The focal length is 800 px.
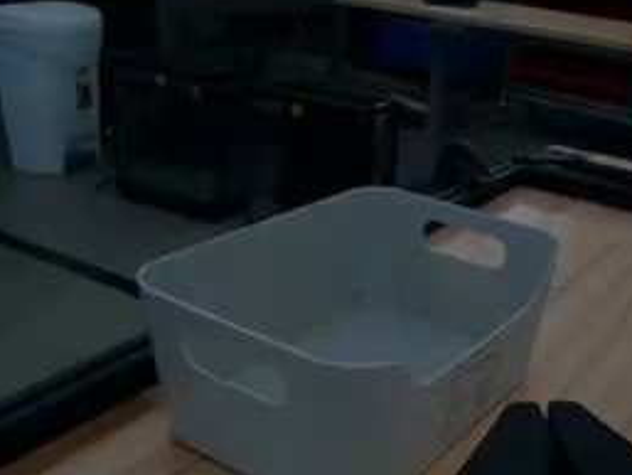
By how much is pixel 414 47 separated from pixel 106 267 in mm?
1905

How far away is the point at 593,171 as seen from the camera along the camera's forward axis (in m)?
0.801

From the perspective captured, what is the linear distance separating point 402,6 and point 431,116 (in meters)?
0.528

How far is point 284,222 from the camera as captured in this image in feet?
1.466

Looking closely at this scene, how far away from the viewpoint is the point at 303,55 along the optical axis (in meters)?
3.924

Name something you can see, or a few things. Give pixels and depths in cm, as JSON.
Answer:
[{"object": "white bin", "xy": [340, 338], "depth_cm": 47.8}]

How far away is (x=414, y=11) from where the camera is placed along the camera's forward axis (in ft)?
10.297

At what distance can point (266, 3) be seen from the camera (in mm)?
3672

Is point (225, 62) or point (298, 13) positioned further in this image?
point (298, 13)

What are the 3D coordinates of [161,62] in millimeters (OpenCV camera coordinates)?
(-554, -645, 3198)

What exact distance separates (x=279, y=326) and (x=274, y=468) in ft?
0.418

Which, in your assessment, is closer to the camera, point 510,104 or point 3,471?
point 3,471

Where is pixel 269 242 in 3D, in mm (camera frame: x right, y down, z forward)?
(-23, 3, 441)

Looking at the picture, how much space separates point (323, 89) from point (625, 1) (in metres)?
1.768

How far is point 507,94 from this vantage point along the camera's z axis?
3957 millimetres

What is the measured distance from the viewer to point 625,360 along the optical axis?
0.463m

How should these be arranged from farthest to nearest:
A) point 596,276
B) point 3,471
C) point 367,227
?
point 596,276 > point 367,227 > point 3,471

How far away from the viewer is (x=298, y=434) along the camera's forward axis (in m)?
0.324
